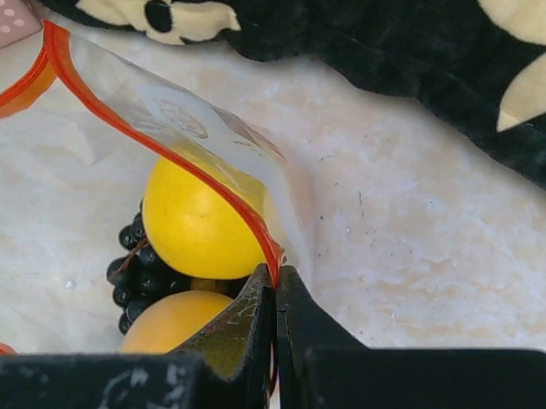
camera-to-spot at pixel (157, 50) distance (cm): 45
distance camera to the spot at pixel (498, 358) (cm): 3
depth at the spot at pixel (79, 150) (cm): 42
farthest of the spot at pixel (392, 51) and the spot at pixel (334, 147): spot at pixel (334, 147)
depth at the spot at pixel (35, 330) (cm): 38
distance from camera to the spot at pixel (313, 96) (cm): 43
